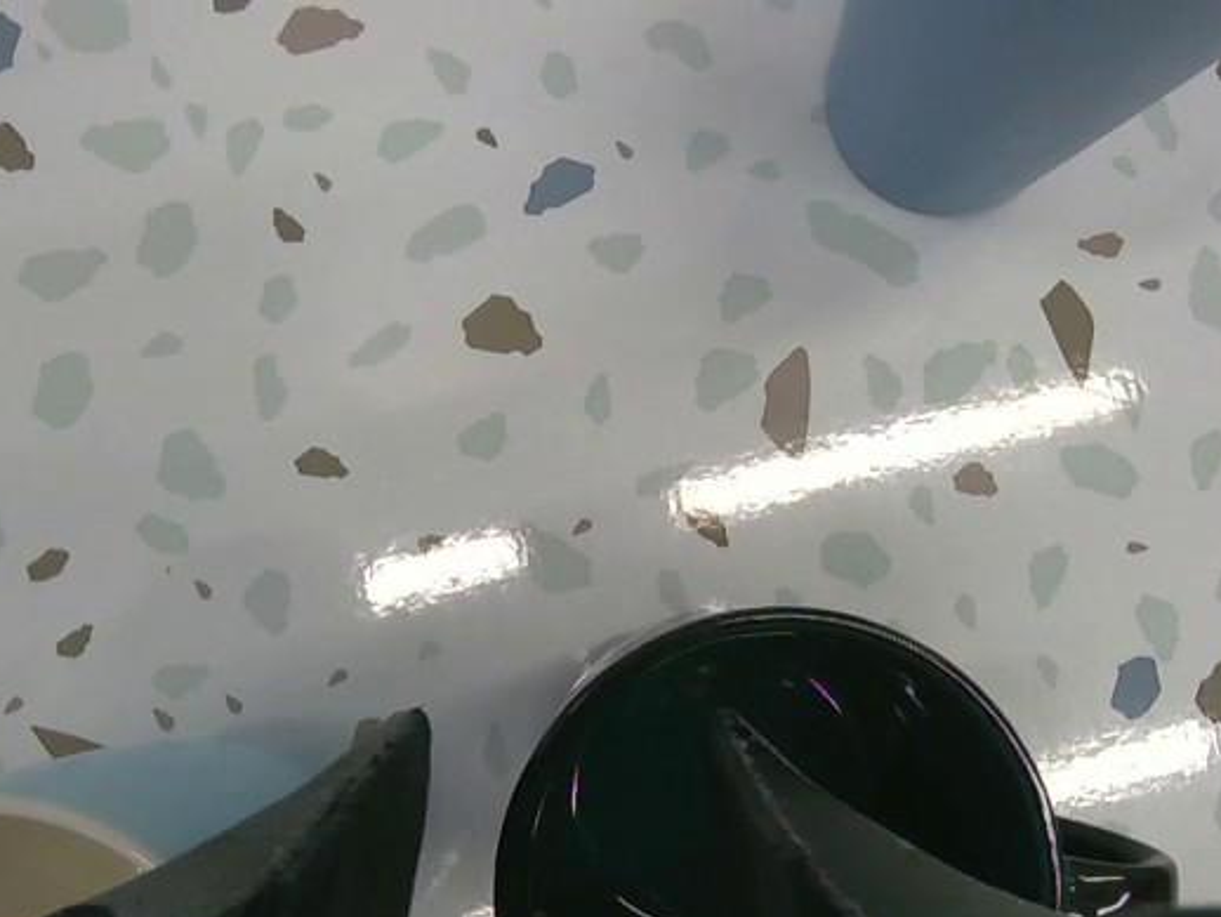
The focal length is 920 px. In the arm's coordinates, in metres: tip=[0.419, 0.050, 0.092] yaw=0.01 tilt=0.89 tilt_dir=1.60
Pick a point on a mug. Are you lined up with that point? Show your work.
Mug: pixel (606, 878)
Going straight down, the gripper lands at: (567, 725)
Offset right in the image ≈ 0.006 m
Offset up in the image ≈ -0.027 m
Image right, in the arm's axes = (cos(yaw), sin(yaw)) = (cos(0.01), sin(0.01)) = (1.000, 0.010)
Image up, in the arm's axes = (-sin(yaw), cos(yaw)) = (-0.010, 1.000)
Move = offset right × image right + offset up × image up = 0.006 × (1.000, 0.010) + (-0.027) × (-0.010, 1.000) = (0.006, -0.027) m
Goal = tip + move = (0.419, 0.050) + (0.006, -0.027) = (0.425, 0.023) m
Length of the move = √(0.006² + (-0.027)²) = 0.028 m
Lined up (within 0.02 m)? 0.028 ≥ 0.02, so no
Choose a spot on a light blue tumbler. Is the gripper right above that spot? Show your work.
Light blue tumbler: pixel (962, 100)
Going straight down, the gripper lands at: (567, 725)
Offset right in the image ≈ 0.072 m
Offset up in the image ≈ 0.115 m
Image right, in the arm's axes = (cos(yaw), sin(yaw)) = (cos(0.01), sin(0.01)) = (1.000, 0.010)
Image up, in the arm's axes = (-sin(yaw), cos(yaw)) = (-0.010, 1.000)
Move = offset right × image right + offset up × image up = 0.072 × (1.000, 0.010) + 0.115 × (-0.010, 1.000) = (0.071, 0.116) m
Goal = tip + move = (0.419, 0.050) + (0.071, 0.116) = (0.490, 0.166) m
Length of the move = √(0.071² + 0.116²) = 0.136 m
Lined up (within 0.02 m)? 0.136 ≥ 0.02, so no
